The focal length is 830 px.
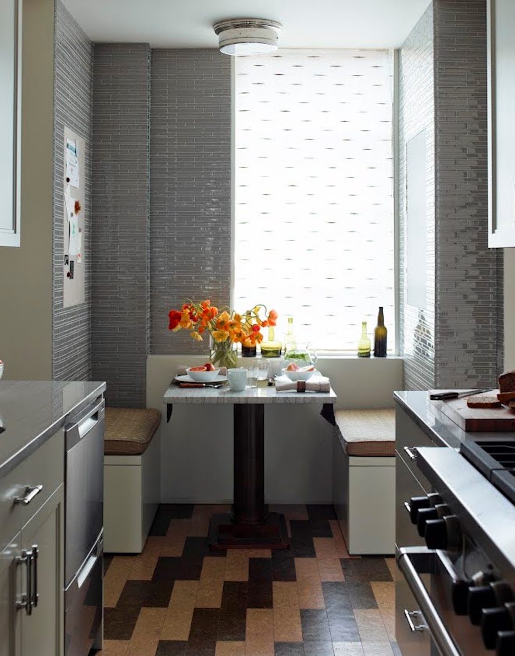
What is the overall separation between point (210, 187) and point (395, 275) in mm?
1261

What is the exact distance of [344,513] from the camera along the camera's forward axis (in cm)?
436

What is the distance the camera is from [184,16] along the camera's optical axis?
4354 mm

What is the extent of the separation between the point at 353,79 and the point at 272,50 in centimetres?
68

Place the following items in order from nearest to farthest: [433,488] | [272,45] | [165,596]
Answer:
[433,488], [165,596], [272,45]

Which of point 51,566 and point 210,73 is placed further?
point 210,73

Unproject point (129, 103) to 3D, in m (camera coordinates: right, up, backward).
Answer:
(-0.77, 1.35, -4.92)

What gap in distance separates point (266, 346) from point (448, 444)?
2.67 meters

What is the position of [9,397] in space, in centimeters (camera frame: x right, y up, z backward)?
(-83, -23, -274)

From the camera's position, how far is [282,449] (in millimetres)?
5030

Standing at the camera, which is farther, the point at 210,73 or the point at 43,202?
the point at 210,73

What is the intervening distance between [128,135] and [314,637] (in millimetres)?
3074

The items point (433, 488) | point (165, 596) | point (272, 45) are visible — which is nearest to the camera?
point (433, 488)

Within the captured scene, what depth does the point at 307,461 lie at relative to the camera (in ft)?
16.5

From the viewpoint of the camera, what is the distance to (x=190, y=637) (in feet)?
10.4

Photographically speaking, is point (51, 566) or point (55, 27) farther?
point (55, 27)

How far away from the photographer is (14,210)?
9.74 feet

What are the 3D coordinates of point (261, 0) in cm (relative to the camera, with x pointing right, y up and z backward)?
(2, 165, -411)

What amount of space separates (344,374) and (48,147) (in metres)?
2.16

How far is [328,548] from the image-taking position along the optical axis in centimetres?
423

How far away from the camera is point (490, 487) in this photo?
174 centimetres

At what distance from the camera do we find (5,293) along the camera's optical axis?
4.07m

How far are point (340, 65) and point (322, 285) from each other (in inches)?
53.7
